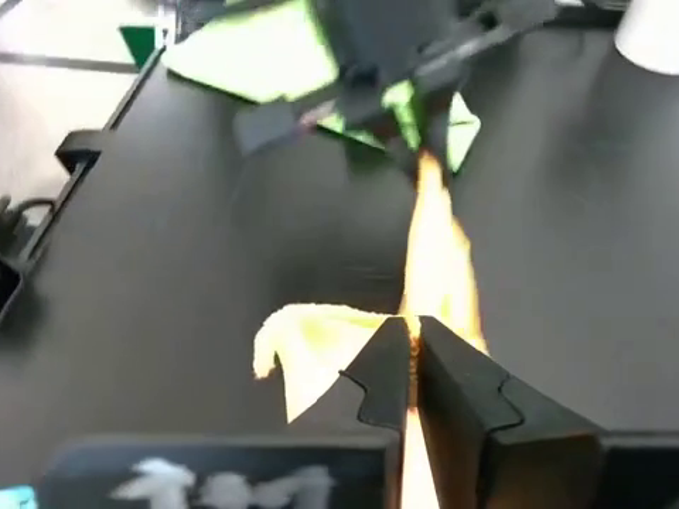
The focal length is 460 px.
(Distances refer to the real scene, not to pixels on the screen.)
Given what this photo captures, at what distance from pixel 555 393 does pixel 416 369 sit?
209mm

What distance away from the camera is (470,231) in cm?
33.2

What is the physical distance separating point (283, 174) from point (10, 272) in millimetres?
193

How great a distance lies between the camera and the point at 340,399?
0.215ft

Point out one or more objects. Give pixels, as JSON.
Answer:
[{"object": "towel", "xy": [419, 313]}]

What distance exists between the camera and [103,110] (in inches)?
67.91

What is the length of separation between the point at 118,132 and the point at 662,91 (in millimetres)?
508

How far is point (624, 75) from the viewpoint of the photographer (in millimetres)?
443

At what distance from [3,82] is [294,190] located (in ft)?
6.686

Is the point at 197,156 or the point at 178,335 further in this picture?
the point at 197,156

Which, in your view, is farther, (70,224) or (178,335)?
(70,224)

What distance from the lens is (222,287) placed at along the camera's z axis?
31.0 cm

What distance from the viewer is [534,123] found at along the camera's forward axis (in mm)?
401

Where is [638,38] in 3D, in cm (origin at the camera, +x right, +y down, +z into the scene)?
(30.1, -21.7, 44.1)

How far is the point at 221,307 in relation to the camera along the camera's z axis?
0.987 ft

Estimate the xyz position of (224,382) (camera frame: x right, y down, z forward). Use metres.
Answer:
(-0.067, 0.075, 0.271)

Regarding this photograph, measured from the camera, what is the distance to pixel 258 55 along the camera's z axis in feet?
1.470

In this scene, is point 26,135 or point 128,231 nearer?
point 128,231
